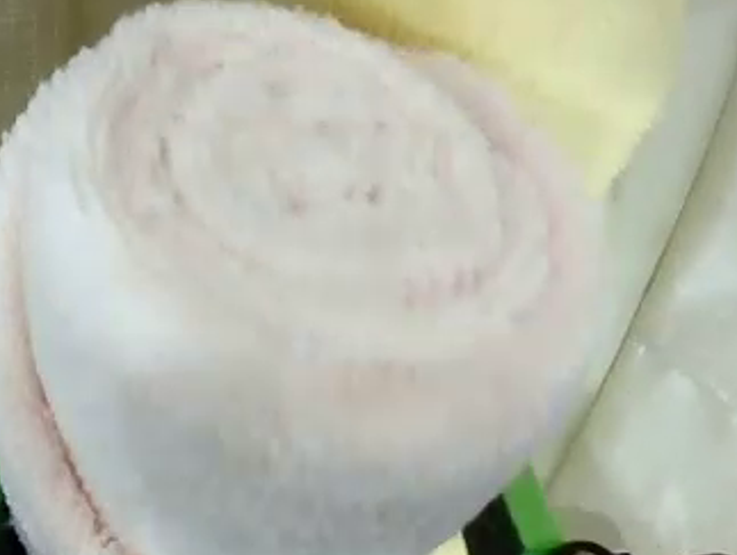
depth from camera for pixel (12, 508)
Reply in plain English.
The z-distance from the camera to pixel (12, 508) is 10.2 centimetres.
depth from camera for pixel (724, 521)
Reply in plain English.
The z-distance from the camera to pixel (724, 521) is 24.2 centimetres.
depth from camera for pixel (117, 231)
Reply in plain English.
The z-distance from the camera to pixel (117, 231) is 8.3 centimetres.
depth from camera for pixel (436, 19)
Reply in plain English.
The z-distance from the camera to pixel (436, 19) is 11.7 centimetres.
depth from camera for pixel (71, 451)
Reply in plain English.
The z-distance from the camera to pixel (71, 451) is 9.4 centimetres.
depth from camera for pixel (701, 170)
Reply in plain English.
The z-distance from the camera to pixel (701, 170) is 22.2 centimetres.
